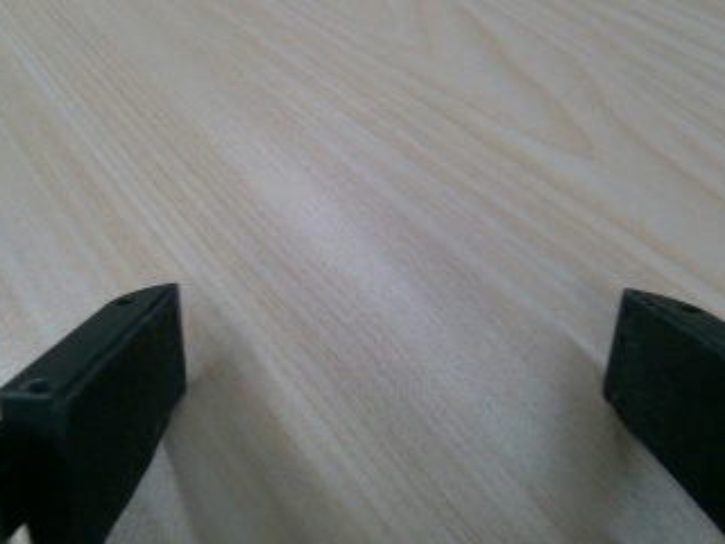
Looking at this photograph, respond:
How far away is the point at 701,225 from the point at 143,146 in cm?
14.3

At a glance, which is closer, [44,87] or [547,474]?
[547,474]

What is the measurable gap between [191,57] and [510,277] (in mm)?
113

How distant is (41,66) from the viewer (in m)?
0.14

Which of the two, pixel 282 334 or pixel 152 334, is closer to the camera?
pixel 152 334

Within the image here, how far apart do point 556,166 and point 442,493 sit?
3.39 inches

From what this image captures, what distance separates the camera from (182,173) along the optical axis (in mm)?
126

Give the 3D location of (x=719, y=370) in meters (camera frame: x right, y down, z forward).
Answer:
(0.046, 0.013, 0.065)

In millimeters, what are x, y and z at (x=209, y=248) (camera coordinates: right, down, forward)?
(-36, -6, 116)

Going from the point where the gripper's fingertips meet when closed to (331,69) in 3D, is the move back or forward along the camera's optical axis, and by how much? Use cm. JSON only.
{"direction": "forward", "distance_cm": 3.3}

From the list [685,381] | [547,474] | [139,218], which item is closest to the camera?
[685,381]

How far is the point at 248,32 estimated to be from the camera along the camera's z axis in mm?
152

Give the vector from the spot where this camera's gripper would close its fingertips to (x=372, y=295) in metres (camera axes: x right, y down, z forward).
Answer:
(-0.003, -0.001, -0.002)

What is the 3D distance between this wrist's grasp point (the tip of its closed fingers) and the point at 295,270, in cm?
2.2

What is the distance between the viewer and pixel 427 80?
14.4cm

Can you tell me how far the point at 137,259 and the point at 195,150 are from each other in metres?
0.04

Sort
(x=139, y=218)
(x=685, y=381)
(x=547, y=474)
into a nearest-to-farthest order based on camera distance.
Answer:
(x=685, y=381), (x=547, y=474), (x=139, y=218)

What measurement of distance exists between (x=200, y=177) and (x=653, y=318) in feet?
0.34

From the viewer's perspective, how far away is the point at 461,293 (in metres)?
0.11

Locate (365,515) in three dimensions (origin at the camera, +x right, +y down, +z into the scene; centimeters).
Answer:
(0.1, 4.5, 9.0)

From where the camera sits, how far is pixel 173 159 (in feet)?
0.42

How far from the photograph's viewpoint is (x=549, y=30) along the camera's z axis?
0.512ft

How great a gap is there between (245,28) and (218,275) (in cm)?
8.8

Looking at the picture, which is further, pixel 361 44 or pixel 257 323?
pixel 361 44

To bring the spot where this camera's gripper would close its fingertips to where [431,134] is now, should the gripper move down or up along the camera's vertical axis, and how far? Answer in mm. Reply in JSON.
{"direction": "up", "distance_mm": 44}

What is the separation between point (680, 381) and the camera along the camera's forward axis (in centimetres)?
7.2

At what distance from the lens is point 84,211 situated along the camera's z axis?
12.0cm
